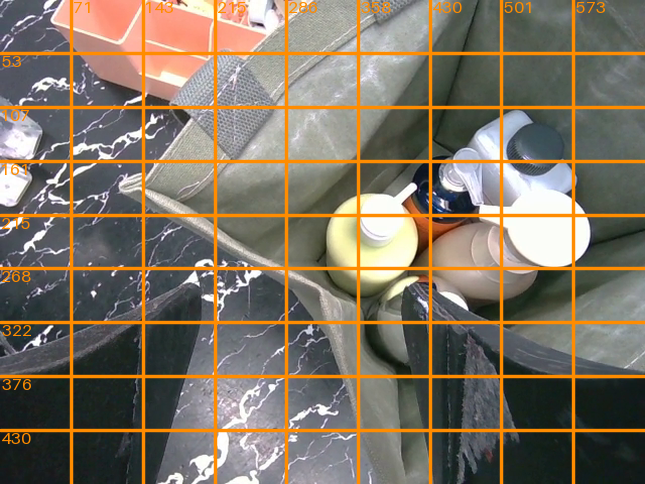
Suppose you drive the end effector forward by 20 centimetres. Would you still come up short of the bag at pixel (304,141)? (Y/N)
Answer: N.
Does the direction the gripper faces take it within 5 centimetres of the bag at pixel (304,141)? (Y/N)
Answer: Y.
